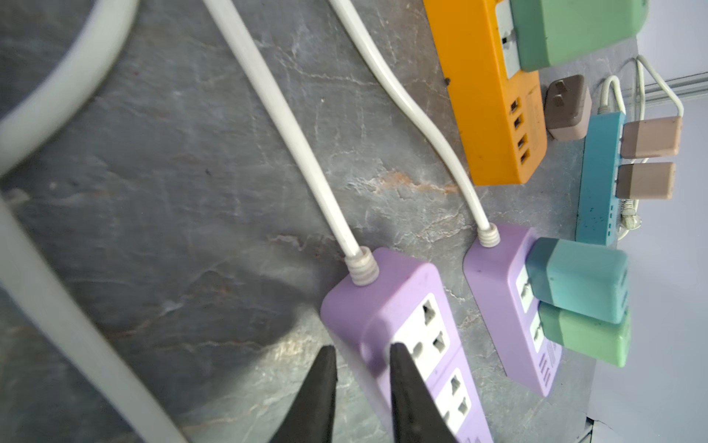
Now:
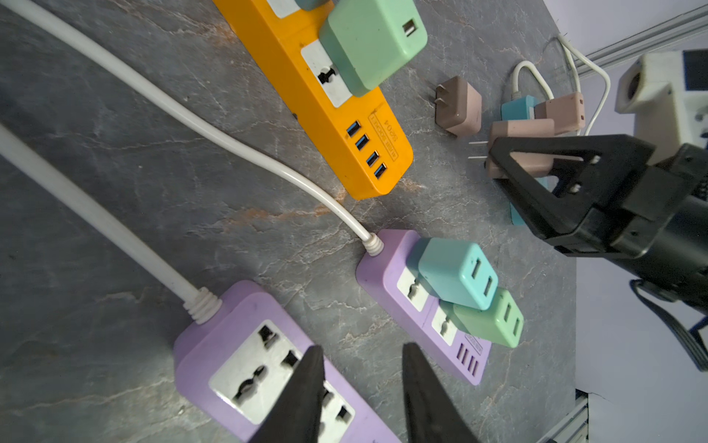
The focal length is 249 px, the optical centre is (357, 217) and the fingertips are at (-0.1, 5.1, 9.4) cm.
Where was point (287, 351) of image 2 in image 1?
[438, 331]
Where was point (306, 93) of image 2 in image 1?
[488, 55]
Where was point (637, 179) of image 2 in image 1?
out of view
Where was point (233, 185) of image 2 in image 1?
[389, 142]
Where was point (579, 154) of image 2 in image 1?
out of view
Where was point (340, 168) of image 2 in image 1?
[477, 147]
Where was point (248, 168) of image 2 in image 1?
[404, 127]
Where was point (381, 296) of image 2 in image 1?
[498, 290]
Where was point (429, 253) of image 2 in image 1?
[560, 254]
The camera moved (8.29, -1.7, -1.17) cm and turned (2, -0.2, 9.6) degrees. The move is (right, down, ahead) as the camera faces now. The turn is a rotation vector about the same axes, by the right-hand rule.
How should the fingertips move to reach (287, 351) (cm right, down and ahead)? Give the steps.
Same point in image 1: (438, 331)
Lens distortion: small
With the camera's turn undone = (438, 331) rotated by (-2, 0.2, -9.6) degrees = (459, 326)
Parallax in x = 459 - 287 = 172 px
Pixels from centre = 459 - 357 = 102 px
Depth = (focal length * move right - pixels from centre * move ahead) / parallax = (249 * 8.29 - 102 * (-1.17)) / 172 = (2064.21 - (-119.34)) / 172 = 2183.55 / 172 = 12.7 cm
Right of the camera: about -3.6 cm
Down from the camera: about 6.4 cm
From the fingertips = (right, down, depth) - fingertips = (-3.6, 6.4, 12.7) - (-0.1, 5.1, 9.4) = (-3.5, 1.3, 3.3) cm
Would closing now pinch that exact spot? no
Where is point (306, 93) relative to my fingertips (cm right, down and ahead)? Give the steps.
Same point in image 1: (488, 55)
Lens distortion: small
With the camera's turn undone = (488, 55) rotated by (-2, 0.2, -9.6) degrees = (459, 48)
Parallax in x = 459 - 306 = 153 px
Pixels from centre = 459 - 357 = 102 px
Depth = (focal length * move right - pixels from centre * move ahead) / parallax = (249 * 8.29 - 102 * (-1.17)) / 153 = (2064.21 - (-119.34)) / 153 = 2183.55 / 153 = 14.3 cm
Right of the camera: about -2.9 cm
Down from the camera: about -6.6 cm
From the fingertips = (right, down, depth) - fingertips = (-2.9, -6.6, 14.3) - (-0.1, 5.1, 9.4) = (-2.8, -11.7, 4.9) cm
Would closing now pinch that exact spot? no
